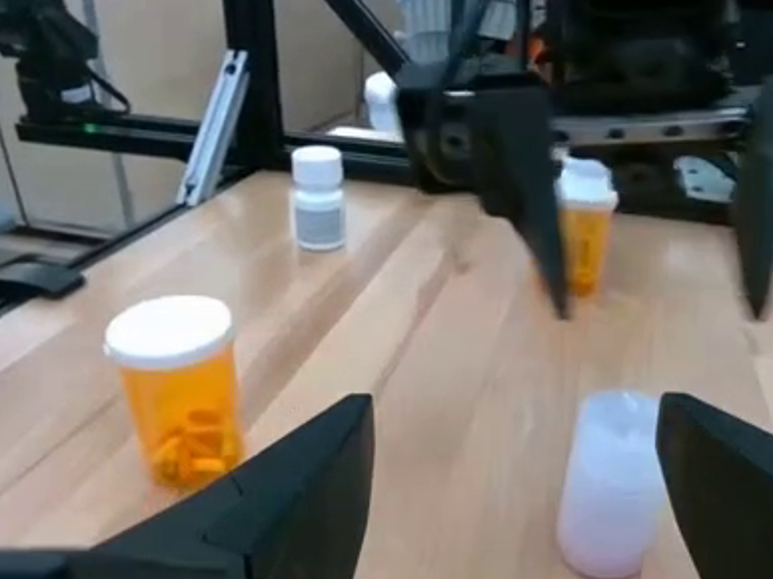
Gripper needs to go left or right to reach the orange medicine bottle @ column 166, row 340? left
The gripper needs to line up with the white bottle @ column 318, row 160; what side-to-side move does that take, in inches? left: 4.0
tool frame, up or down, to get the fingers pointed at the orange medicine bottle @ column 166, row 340 down
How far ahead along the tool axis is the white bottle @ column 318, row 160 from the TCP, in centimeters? 34.2
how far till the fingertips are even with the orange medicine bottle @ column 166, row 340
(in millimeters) 116
